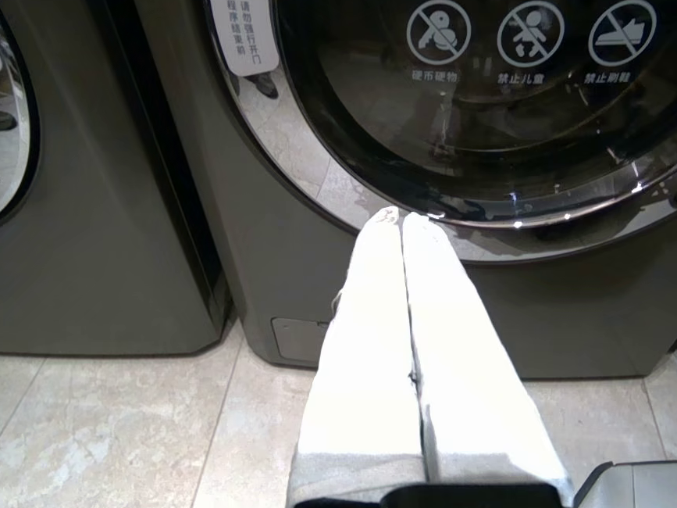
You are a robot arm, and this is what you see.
What depth does the camera see the pale tiled floor at (x=48, y=436) at? Use cm. Answer: 81.1
What depth does the camera see the spot at (x=634, y=502) at? Use cm. Answer: 46.2
What depth does the camera see the spot at (x=44, y=495) at? Use cm. Answer: 75.3
What depth does the camera see the spot at (x=170, y=324) at? Use cm. Answer: 80.5
What depth does the camera see the spot at (x=443, y=154) at? Use cm. Answer: 51.4
What depth does the camera see the spot at (x=574, y=445) at? Use cm. Answer: 74.3
Which is closer: the spot at (x=664, y=493), the spot at (x=301, y=327)? Answer: spot at (x=664, y=493)
